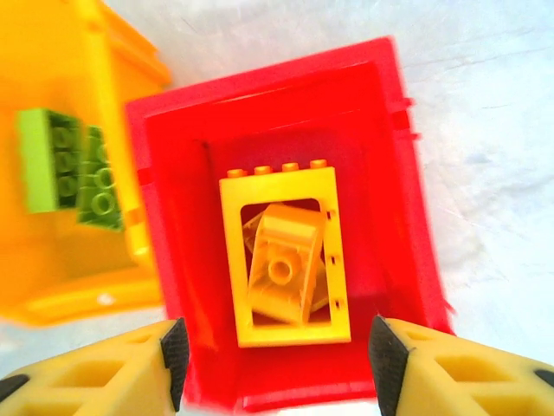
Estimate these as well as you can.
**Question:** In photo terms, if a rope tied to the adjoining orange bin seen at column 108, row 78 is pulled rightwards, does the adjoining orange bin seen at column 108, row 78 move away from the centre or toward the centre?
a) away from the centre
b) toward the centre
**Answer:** b

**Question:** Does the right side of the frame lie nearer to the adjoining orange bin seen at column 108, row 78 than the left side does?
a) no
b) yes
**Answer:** a

